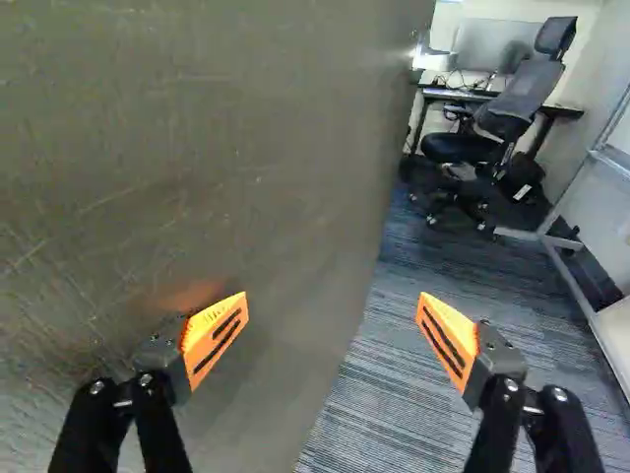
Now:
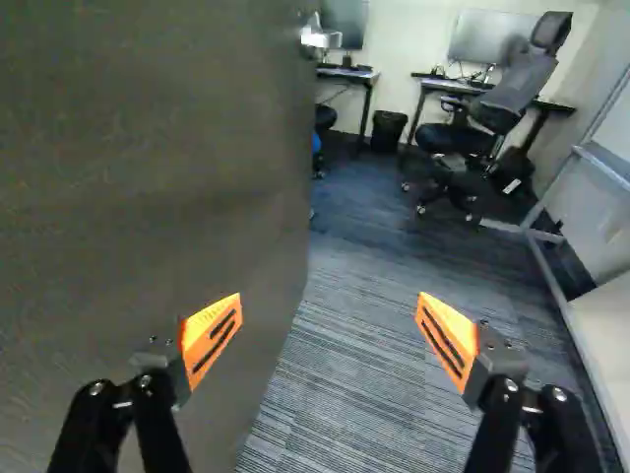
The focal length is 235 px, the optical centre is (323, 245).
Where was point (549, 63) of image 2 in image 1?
[556, 68]
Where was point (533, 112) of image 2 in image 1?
[539, 117]
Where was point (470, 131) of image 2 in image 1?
[476, 139]
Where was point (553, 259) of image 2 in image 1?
[574, 267]
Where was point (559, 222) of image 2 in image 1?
[576, 227]
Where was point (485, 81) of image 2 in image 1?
[488, 88]
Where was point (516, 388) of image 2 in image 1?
on the gripper
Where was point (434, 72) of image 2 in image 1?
[435, 82]
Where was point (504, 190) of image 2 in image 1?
[514, 196]
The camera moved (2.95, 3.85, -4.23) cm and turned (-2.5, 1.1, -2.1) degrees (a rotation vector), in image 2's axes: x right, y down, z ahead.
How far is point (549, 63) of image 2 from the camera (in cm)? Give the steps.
Same point in image 1: (556, 68)
Lens distortion: too large to triangulate
Depth by eye ≈ 129.1 cm
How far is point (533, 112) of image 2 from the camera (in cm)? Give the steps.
Same point in image 1: (539, 117)
Lens distortion: small
Without the rotation = (539, 117) rotated by (2.5, -1.1, 2.1) degrees = (541, 114)
Parallax in x = 541 − 533 = 8 px, too small to triangulate
Depth by eye ≈ 220.3 cm
